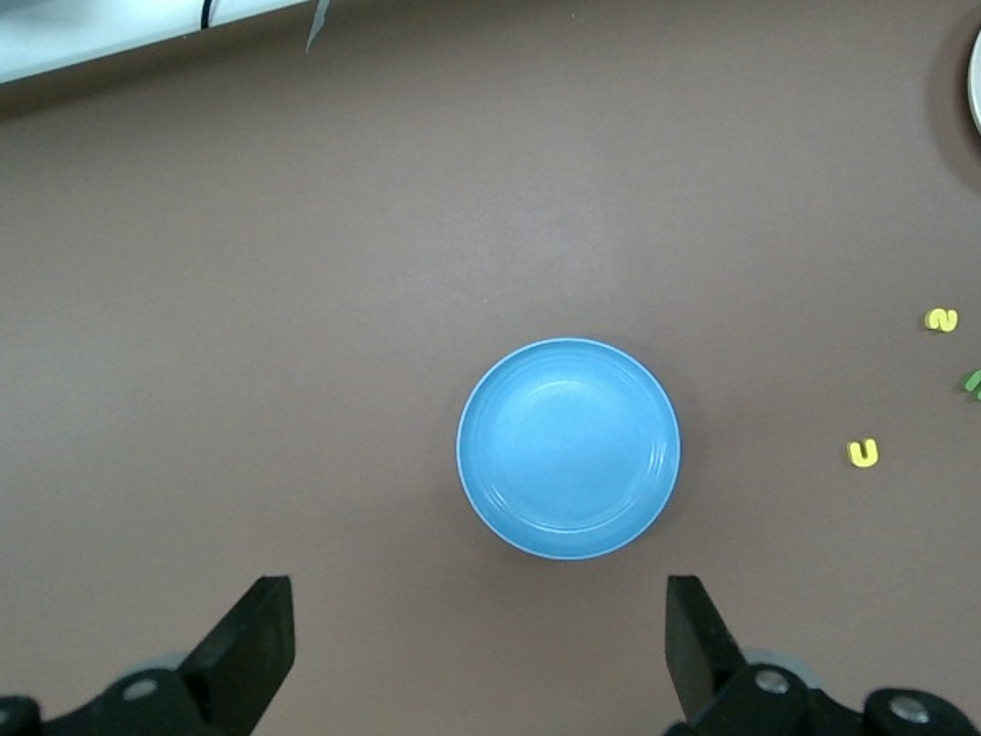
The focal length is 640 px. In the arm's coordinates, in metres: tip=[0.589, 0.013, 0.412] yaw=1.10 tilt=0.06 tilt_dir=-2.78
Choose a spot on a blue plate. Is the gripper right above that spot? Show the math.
Blue plate: at (569, 434)
Going straight down, the gripper lands at: (530, 396)
Offset right in the picture ≈ 0.036 m
Offset up in the picture ≈ -0.035 m
Picture right, in the arm's axes = (cos(yaw), sin(yaw)) = (cos(1.10), sin(1.10)) = (0.454, 0.891)
Picture up, in the arm's axes = (-sin(yaw), cos(yaw)) = (-0.891, 0.454)
Move = offset right × picture right + offset up × picture up = 0.036 × (0.454, 0.891) + (-0.035) × (-0.891, 0.454) = (0.048, 0.016) m
Goal = tip + move = (0.589, 0.013) + (0.048, 0.016) = (0.637, 0.029) m
Distance to move = √(0.048² + 0.016²) = 0.051 m
Lined up (within 0.02 m)? 0.051 ≥ 0.02, so no
